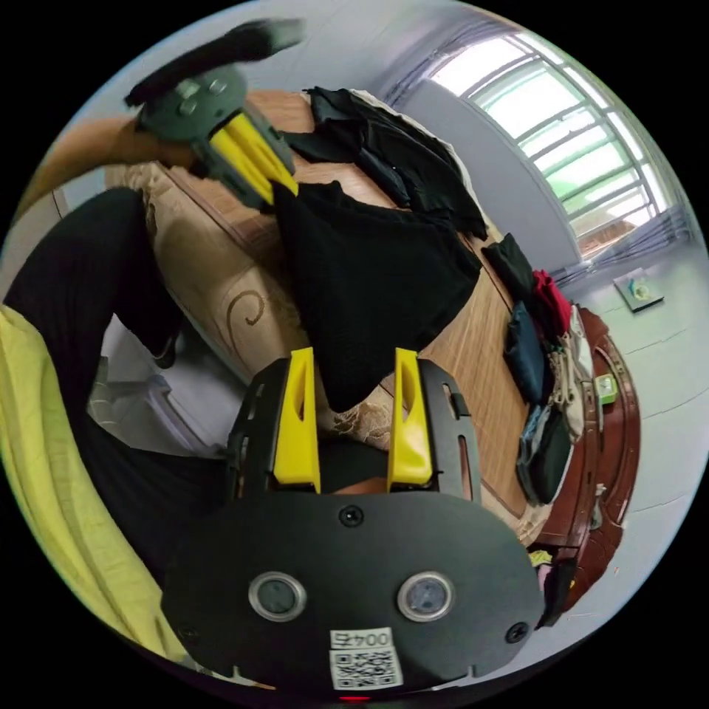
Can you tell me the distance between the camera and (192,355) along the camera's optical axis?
0.701 m

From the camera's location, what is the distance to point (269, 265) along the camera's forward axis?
0.289m

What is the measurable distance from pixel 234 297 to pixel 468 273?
592 mm

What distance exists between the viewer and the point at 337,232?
1.084 feet

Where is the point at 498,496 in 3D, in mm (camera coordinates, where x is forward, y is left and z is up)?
(477, -458, -438)

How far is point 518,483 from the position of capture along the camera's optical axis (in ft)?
1.863

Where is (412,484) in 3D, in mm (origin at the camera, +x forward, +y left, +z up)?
(61, -19, -42)

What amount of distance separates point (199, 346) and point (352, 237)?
0.777m

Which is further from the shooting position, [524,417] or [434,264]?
[524,417]

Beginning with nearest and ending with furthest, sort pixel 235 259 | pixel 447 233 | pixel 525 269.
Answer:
pixel 235 259
pixel 447 233
pixel 525 269

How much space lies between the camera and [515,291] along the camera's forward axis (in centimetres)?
83.9

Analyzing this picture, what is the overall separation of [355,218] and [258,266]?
0.211 metres

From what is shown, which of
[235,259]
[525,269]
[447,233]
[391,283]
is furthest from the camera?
[525,269]

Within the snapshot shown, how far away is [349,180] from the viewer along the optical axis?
451 millimetres

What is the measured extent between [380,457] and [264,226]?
45.4 cm

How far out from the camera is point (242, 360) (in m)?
0.317

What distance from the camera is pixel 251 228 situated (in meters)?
0.283

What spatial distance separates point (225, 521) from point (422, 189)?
865 mm

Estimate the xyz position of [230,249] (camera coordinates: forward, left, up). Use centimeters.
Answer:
(26.4, 20.0, 17.5)

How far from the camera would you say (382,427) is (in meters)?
0.340

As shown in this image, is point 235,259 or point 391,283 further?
point 391,283

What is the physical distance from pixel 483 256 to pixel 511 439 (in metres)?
0.802

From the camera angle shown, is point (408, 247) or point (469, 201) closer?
point (408, 247)
